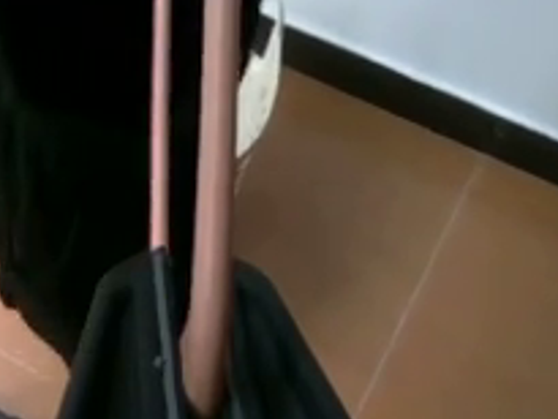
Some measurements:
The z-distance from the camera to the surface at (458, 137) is 5.3 feet.
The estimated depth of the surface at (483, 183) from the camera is 5.2 feet.
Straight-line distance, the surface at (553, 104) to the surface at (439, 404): 1.7 feet.
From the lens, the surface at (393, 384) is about 4.3 feet away.
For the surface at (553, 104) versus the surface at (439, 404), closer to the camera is the surface at (439, 404).
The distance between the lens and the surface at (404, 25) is 5.0 feet.
